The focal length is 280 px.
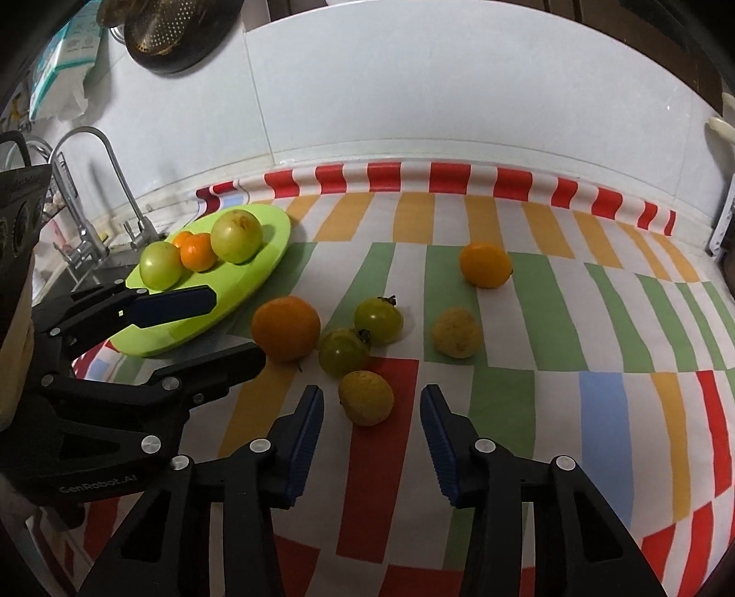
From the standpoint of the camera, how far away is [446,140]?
273mm

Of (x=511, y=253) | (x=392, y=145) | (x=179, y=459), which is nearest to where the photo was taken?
(x=179, y=459)

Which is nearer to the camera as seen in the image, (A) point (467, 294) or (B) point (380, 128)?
(A) point (467, 294)

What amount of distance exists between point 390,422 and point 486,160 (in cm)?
29.2

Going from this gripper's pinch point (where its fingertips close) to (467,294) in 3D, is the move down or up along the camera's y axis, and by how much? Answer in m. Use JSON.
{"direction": "up", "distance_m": 0.051}

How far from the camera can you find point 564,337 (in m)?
0.15

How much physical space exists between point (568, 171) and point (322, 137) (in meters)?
0.31

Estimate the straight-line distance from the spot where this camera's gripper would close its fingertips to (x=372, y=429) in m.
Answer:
0.02

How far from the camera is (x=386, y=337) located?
0.511 ft

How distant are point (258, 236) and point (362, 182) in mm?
153

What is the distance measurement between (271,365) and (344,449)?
0.07 meters

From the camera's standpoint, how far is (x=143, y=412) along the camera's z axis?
71mm

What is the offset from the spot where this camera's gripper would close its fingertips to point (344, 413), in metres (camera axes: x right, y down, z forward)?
(-0.015, 0.015, 0.014)

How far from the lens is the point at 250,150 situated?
318mm

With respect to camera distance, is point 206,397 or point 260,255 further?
point 260,255

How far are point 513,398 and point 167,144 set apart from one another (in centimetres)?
55.3

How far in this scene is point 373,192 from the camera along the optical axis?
0.32 metres

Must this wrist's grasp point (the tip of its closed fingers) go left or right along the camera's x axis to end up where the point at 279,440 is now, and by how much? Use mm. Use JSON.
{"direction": "left", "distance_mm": 29}

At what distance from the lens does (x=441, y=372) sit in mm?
153

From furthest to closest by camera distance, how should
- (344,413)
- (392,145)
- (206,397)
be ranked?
(392,145)
(344,413)
(206,397)

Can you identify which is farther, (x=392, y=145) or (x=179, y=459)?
(x=392, y=145)

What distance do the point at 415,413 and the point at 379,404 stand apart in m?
0.03

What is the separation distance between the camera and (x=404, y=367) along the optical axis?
0.16 metres

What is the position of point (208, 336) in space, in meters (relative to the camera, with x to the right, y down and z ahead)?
(-0.124, 0.016, 0.189)

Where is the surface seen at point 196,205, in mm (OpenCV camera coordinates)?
(-292, -184, 380)

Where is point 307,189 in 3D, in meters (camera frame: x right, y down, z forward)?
(-0.083, -0.163, 0.335)

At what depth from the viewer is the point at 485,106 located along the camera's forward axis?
8.98 inches
